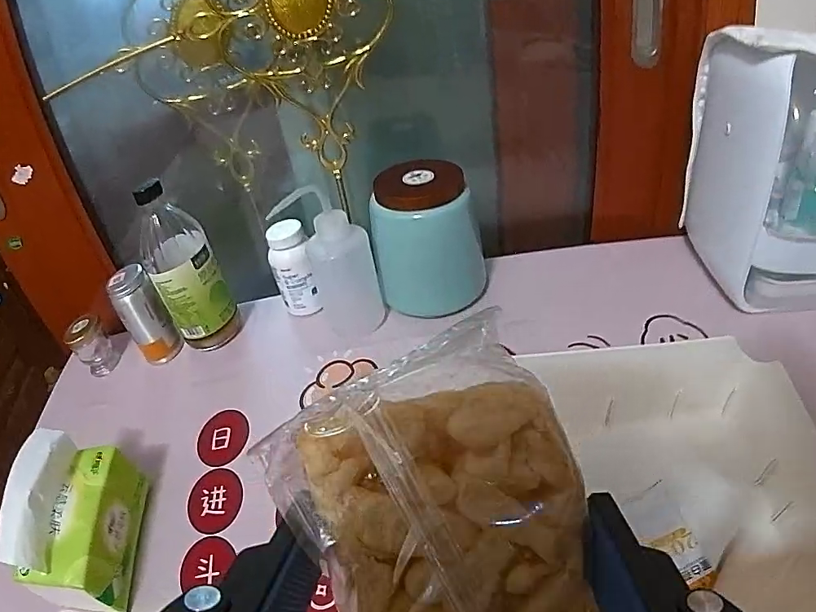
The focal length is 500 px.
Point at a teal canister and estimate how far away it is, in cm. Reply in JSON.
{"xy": [427, 246], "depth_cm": 44.9}
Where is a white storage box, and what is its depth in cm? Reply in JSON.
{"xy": [810, 173], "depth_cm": 36.4}
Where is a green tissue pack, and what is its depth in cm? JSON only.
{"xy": [84, 524], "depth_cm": 30.2}
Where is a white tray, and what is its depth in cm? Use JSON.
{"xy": [800, 474], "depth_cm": 28.7}
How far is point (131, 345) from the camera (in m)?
0.55
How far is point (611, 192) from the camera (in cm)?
55.9
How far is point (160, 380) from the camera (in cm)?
49.6
